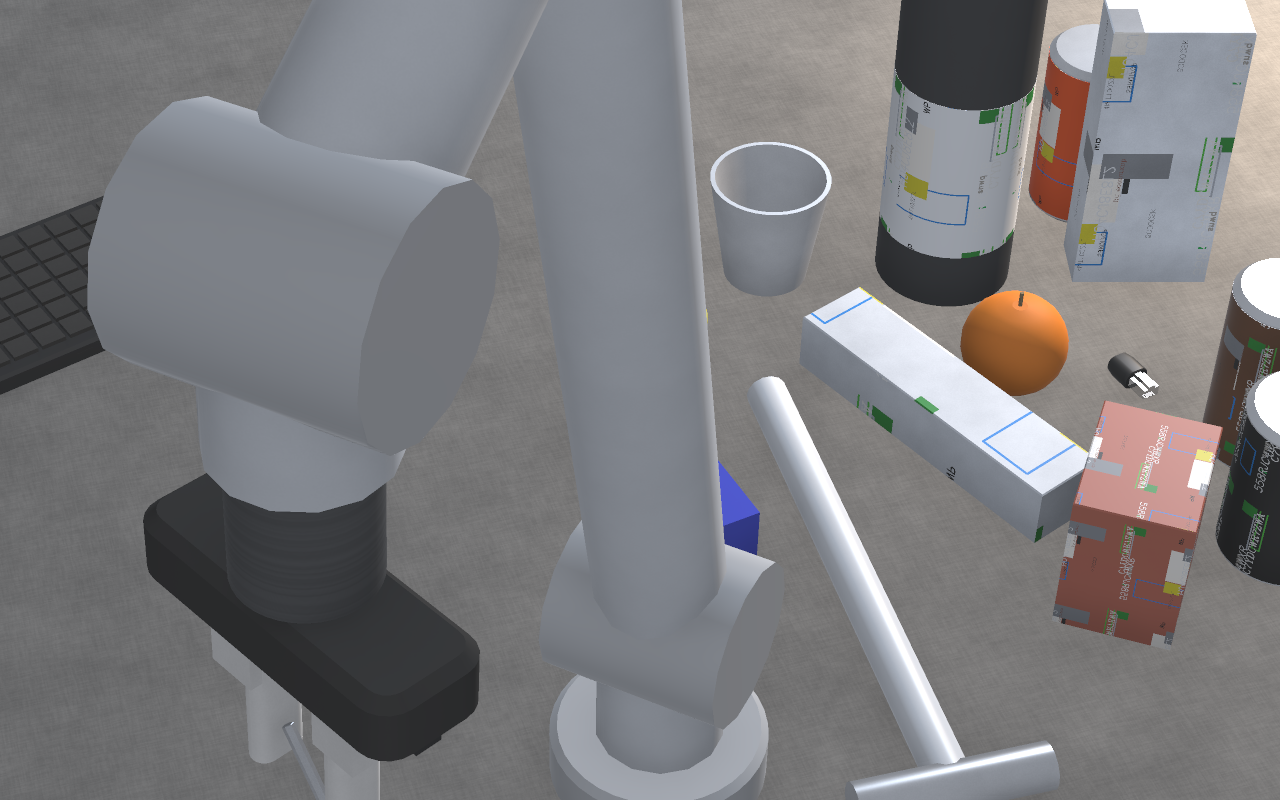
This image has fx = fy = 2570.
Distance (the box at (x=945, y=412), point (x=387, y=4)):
0.8 meters
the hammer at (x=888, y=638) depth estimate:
1.4 meters
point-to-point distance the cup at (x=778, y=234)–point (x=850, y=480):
0.2 meters
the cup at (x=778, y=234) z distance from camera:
1.6 meters
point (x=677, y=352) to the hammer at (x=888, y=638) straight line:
0.4 meters
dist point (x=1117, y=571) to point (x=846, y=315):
0.3 meters
